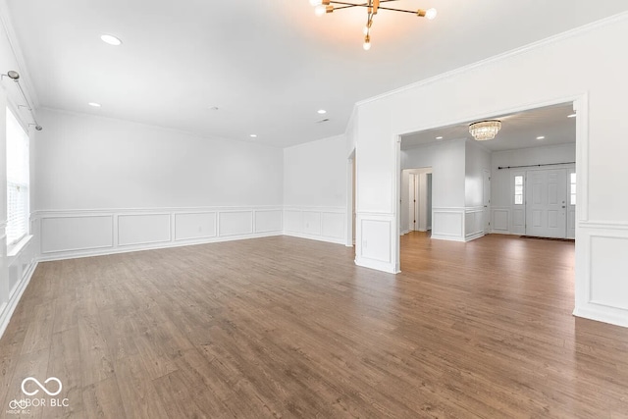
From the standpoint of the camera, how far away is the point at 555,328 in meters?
2.35

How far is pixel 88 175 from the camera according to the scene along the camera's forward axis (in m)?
5.29

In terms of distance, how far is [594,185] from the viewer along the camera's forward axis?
2.54 meters

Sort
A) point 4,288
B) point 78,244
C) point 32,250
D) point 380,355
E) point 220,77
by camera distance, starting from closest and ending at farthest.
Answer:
point 380,355 → point 4,288 → point 220,77 → point 32,250 → point 78,244

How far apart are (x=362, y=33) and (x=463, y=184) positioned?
5.97 metres

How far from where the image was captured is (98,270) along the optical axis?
4.27 m

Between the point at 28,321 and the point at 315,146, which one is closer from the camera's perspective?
the point at 28,321

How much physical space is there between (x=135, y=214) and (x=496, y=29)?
686 centimetres

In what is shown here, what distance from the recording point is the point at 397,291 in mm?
3277

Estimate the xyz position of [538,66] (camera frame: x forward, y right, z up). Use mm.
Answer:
(2797, 2386, 1524)

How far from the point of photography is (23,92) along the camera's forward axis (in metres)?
3.29

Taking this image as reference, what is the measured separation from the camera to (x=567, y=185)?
7.70 m

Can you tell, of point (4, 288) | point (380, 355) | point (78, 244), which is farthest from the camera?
point (78, 244)

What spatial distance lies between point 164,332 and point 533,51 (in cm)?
461

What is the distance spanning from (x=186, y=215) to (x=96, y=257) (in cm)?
198

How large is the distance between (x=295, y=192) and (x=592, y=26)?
6736mm

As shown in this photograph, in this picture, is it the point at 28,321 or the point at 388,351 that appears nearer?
the point at 388,351

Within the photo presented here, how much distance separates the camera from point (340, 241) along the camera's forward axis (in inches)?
272

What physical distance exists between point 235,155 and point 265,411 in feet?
22.7

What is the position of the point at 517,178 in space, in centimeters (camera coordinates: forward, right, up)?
(852, 660, 102)

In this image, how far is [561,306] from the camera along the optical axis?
2795 millimetres

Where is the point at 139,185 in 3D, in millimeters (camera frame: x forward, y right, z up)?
(5902, -3911, 529)

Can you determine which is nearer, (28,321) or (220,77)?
(28,321)
